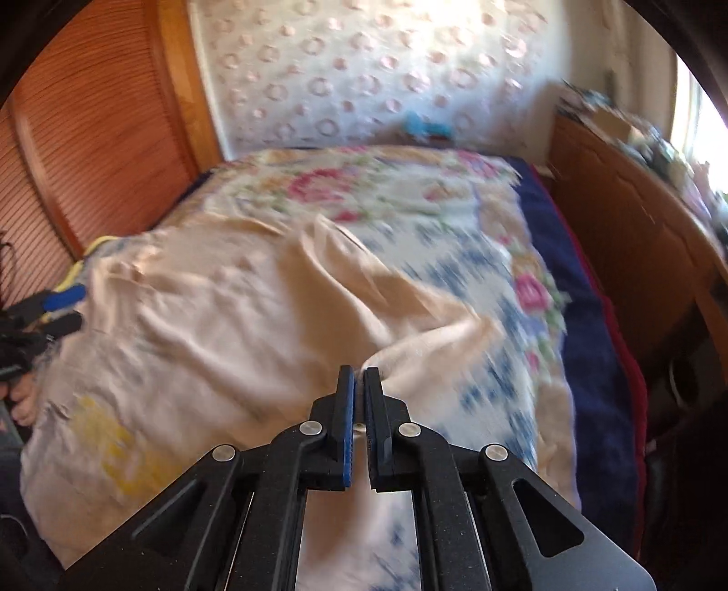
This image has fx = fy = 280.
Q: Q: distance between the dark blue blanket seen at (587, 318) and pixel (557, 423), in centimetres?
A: 27.9 cm
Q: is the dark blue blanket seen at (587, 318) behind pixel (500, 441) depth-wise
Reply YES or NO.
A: YES
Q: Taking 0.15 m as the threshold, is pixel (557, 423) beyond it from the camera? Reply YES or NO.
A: YES
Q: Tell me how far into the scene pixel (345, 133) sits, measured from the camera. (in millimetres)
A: 1702 mm
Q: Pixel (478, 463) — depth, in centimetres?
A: 6.3 cm
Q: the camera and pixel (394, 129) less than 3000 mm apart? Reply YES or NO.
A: YES
